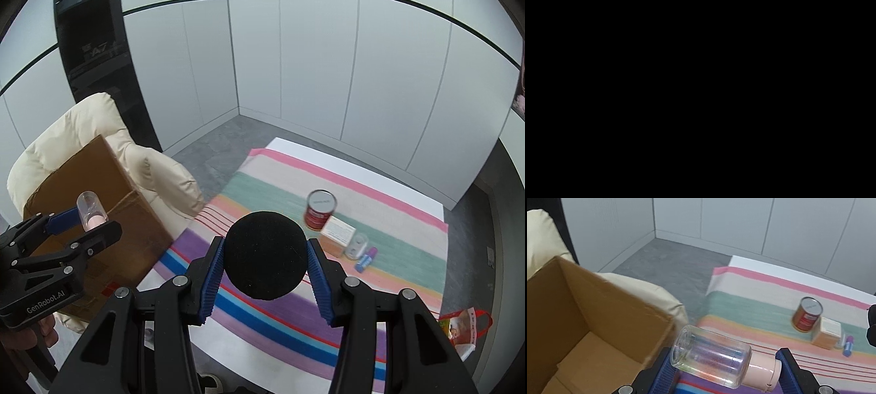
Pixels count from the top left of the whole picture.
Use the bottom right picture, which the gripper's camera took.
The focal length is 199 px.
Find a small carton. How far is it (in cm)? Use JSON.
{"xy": [828, 333], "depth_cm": 36.7}
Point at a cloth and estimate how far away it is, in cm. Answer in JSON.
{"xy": [758, 303], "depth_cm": 48.0}
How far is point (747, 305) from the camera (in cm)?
47.0
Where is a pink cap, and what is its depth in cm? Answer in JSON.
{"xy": [761, 372], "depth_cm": 9.8}
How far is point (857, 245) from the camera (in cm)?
101.8
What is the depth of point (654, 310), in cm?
22.3
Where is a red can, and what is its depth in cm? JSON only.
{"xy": [807, 314], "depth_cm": 39.6}
